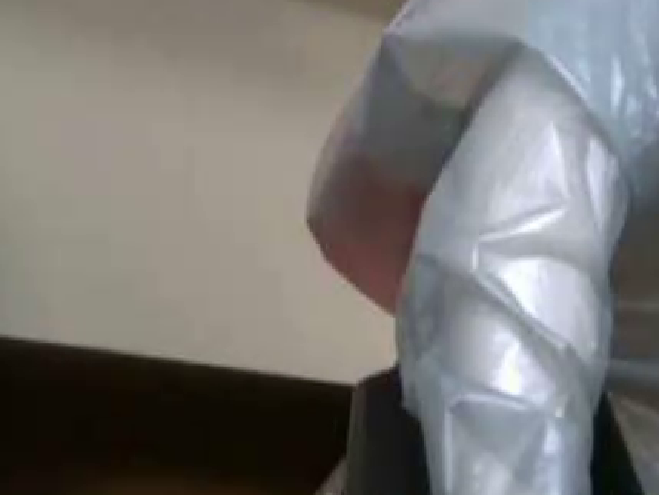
Question: How far into the scene is the surface at (284, 229), counting from the camera?
Answer: 31.3 cm.

Question: What's the depth to the surface at (297, 8)?
Answer: 28.1 cm.

Question: Out of the surface at (132, 429) and the surface at (211, 354), which is closer in?
Answer: The surface at (211, 354).

Question: Let me know the depth of the surface at (248, 17).
Answer: 28.1 cm.

